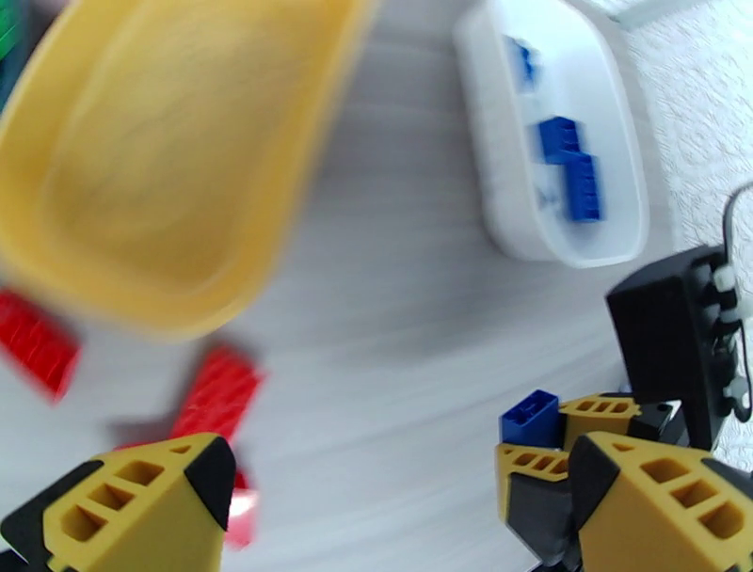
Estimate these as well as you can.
Q: In this view, is the yellow tray located at (163, 123) located to the right of the fingertips?
A) Yes
B) No
A: B)
Q: Quick check: is the red studded plastic brick located at (229, 382) to the right of the end effector?
A) Yes
B) No
A: B)
Q: When the red studded plastic brick located at (229, 382) is moved to the yellow tray located at (163, 123), is the motion up or down in the image?
A) down
B) up
A: B)
